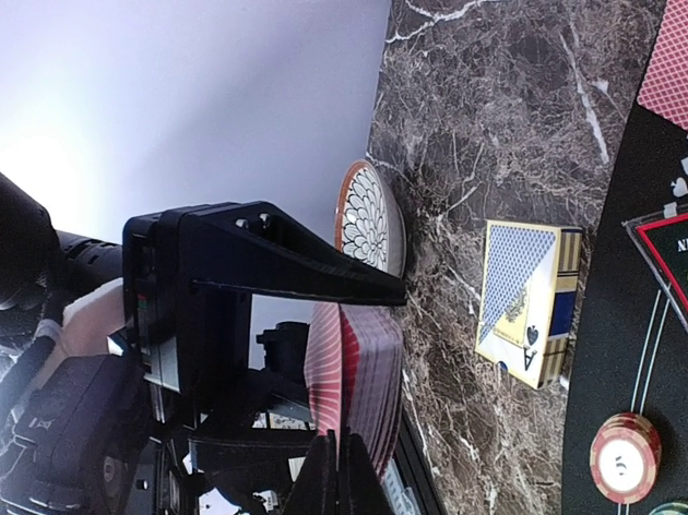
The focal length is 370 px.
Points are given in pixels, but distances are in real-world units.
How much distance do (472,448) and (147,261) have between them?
0.904ft

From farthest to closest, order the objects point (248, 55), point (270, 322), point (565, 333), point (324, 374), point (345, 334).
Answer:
1. point (270, 322)
2. point (248, 55)
3. point (565, 333)
4. point (324, 374)
5. point (345, 334)

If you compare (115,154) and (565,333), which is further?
(115,154)

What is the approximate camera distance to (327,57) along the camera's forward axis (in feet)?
1.525

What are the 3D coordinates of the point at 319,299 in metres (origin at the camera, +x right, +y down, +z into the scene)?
(-0.008, 0.014, 0.122)

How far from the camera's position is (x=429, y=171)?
13.44 inches

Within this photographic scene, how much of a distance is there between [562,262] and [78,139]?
0.593 metres

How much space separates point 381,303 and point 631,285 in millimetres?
123

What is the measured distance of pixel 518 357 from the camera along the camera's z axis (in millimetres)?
198

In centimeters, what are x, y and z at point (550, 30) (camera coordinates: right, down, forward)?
(12.7, -13.8, 17.5)

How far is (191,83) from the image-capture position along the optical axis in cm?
44.2

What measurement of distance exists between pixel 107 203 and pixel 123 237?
486 millimetres

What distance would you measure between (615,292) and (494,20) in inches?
8.20

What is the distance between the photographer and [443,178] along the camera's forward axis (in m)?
0.318

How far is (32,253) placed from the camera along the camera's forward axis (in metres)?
0.121

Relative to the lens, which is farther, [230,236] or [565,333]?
[565,333]

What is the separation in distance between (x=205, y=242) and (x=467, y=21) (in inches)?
11.00

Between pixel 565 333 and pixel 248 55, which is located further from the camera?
pixel 248 55

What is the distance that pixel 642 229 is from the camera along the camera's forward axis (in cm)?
13.0

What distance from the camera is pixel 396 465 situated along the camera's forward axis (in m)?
0.409

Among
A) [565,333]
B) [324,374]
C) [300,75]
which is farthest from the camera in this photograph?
[300,75]

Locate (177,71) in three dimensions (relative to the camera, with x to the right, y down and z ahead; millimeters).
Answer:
(-224, -252, 428)

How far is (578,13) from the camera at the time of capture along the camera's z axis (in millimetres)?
151
